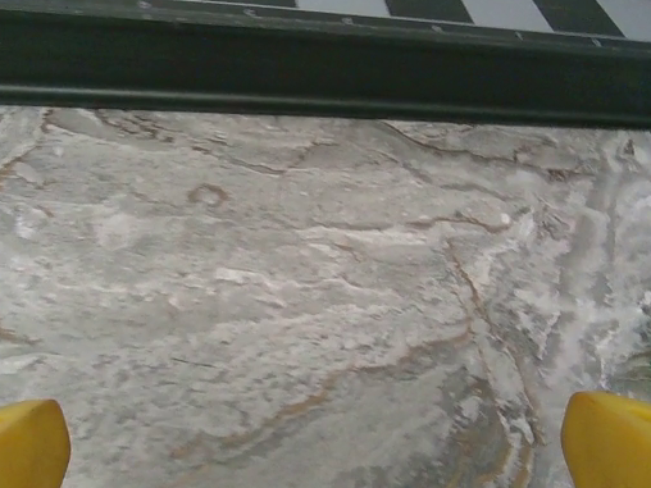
Tell me the distance from the viewpoint to point x=321, y=126. Use centimeters. Roughly is fine. Reply in plain English.
Answer:
About 23 cm.
Tell me the distance from the viewpoint to point x=596, y=96. Use centimeters. Roughly is fine. Reply in plain English.
Answer:
About 25 cm.
Tell me the distance from the viewpoint to point x=12, y=438. Use centimeters. Roughly is fine. Reply in plain English.
Answer:
About 8 cm.
Tell me the distance from the viewpoint to the checkerboard at x=309, y=1. Use centimeters. Roughly is fine. Reply in plain English.
Answer:
About 21 cm.
Tell me the distance from the viewpoint to point x=63, y=343. Use centimeters. Roughly is fine. Reply in plain English.
Answer:
About 15 cm.
Tell me the distance from the viewpoint to point x=327, y=317. Use centimeters. Roughly is fine. Reply in plain English.
Answer:
About 17 cm.
Is point x=183, y=119 in front of point x=17, y=224, as seen from the camera? True or false?
Answer:
false
